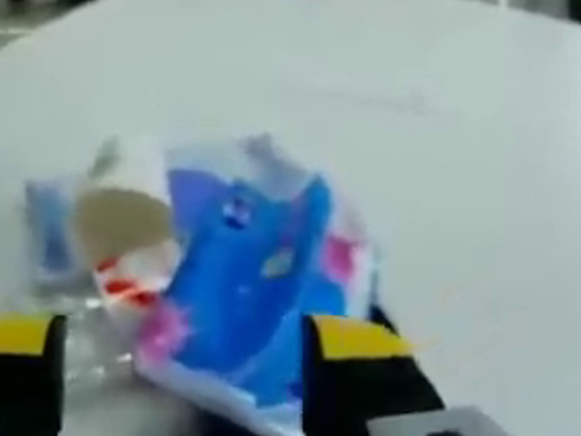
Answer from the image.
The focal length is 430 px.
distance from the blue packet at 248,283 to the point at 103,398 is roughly 10.5 centimetres
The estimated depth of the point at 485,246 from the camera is 31.6 centimetres.
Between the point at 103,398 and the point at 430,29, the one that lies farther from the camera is the point at 430,29.
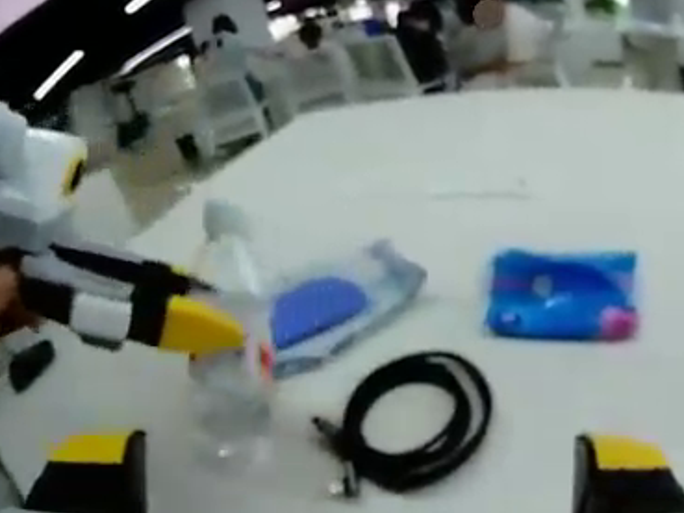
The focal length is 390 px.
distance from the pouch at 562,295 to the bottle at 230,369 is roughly 25.9 centimetres
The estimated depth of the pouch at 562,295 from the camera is 28.6 centimetres.
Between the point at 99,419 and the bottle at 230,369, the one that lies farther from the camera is the point at 99,419.
